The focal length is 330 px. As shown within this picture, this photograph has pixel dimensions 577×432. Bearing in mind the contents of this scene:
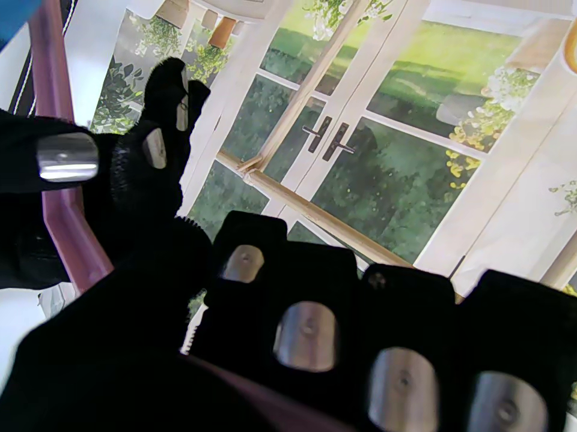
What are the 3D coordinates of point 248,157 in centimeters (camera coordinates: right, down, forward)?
(-8.9, -13.0, 72.5)

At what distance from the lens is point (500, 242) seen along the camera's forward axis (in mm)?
423

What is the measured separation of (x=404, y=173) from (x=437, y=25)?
258 millimetres

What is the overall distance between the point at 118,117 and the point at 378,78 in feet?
2.51

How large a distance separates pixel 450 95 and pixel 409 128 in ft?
0.24

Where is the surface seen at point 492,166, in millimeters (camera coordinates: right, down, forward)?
(271, -66, 446)

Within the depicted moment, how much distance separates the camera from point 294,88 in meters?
0.69

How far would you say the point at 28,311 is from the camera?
3.811 ft

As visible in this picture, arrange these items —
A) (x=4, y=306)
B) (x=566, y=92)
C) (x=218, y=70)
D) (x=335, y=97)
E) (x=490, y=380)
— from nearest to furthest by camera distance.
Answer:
(x=490, y=380)
(x=566, y=92)
(x=335, y=97)
(x=218, y=70)
(x=4, y=306)

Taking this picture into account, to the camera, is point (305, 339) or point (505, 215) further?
point (505, 215)

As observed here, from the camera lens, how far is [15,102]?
3.051 feet

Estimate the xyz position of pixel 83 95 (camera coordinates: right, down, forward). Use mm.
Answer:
(-611, -358, 950)

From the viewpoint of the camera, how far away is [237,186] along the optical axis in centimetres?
72.8

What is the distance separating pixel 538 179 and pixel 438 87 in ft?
0.66

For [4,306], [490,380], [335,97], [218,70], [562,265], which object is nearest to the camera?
[490,380]

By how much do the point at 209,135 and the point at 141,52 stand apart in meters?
0.37

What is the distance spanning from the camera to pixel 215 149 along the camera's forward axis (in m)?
0.79

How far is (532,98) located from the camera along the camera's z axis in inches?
17.33

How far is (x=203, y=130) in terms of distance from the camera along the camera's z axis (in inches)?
32.09

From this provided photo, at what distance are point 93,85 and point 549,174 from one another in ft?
3.61

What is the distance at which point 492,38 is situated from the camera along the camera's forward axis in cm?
49.0

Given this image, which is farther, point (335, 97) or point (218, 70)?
point (218, 70)

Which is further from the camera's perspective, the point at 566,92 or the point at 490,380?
the point at 566,92
